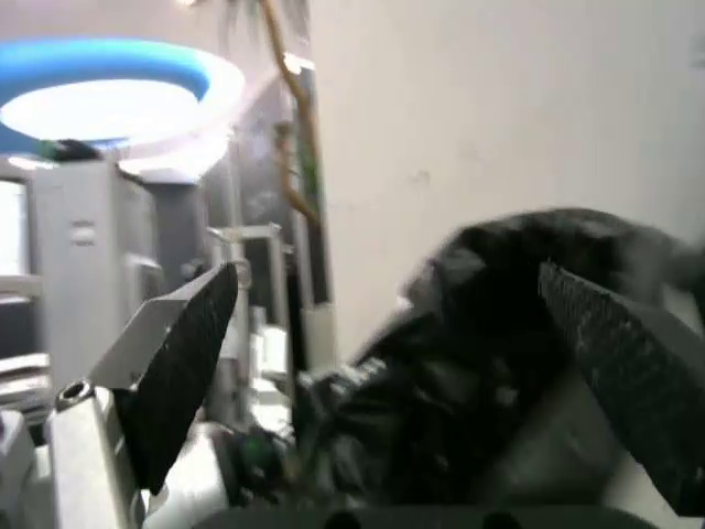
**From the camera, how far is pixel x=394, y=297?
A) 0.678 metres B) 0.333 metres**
A

